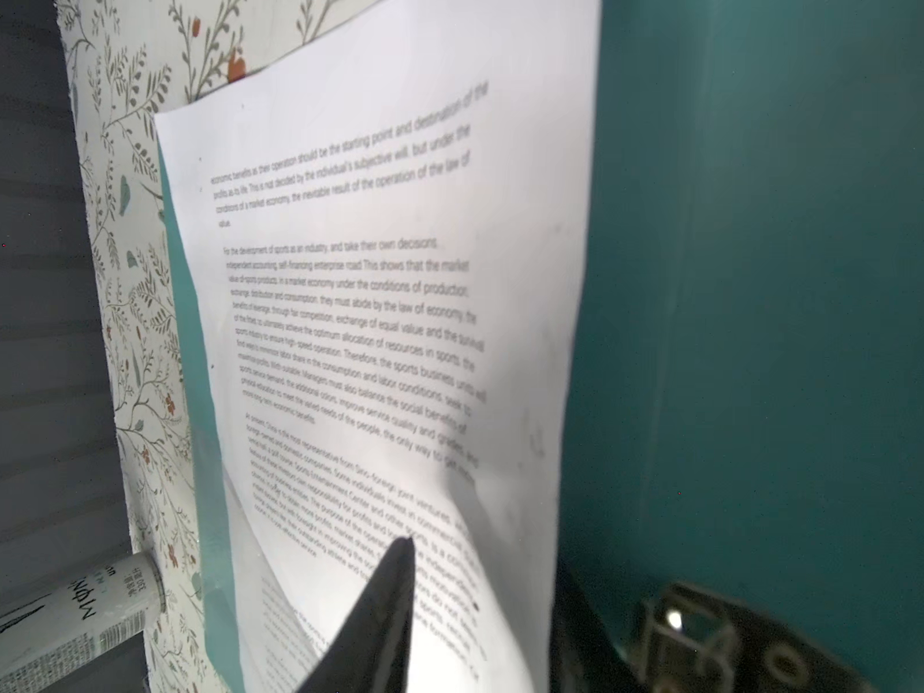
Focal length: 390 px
<question>Suppose a depth sensor's output is colored so far things are bright and near things are dark. Which of the white can at (36, 643) or the page at (378, 177) shows up brighter?</question>
<answer>the white can</answer>
<question>If a cloth is pulled across the picture starting from the left edge, which gets covered first: the page at (378, 177) or the white can at (36, 643)?</question>
<answer>the white can</answer>
<question>Which side of the frame, right or left, would you cut away to lose the white can at (36, 643) while keeping the page at (378, 177)?</question>
<answer>left</answer>
